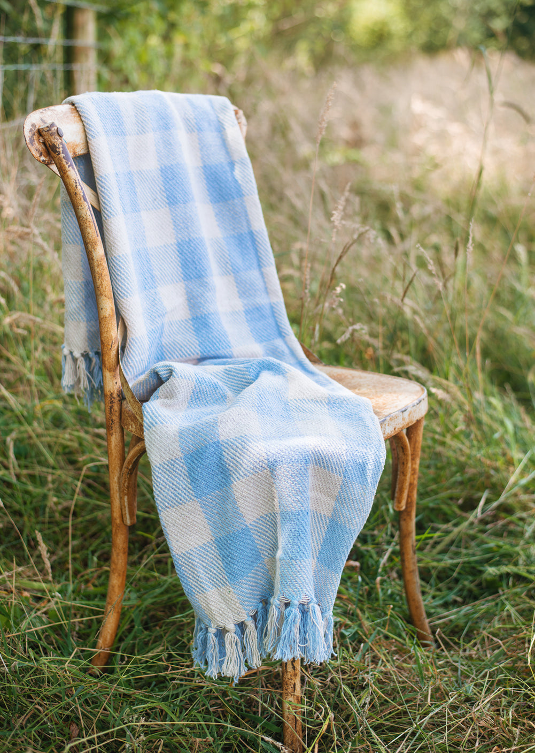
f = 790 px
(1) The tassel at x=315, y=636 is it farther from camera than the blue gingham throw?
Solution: nope
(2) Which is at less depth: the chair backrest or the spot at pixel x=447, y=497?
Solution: chair backrest
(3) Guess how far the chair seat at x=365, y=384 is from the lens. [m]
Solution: 1.28
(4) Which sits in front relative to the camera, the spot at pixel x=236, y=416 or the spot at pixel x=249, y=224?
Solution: spot at pixel x=236, y=416
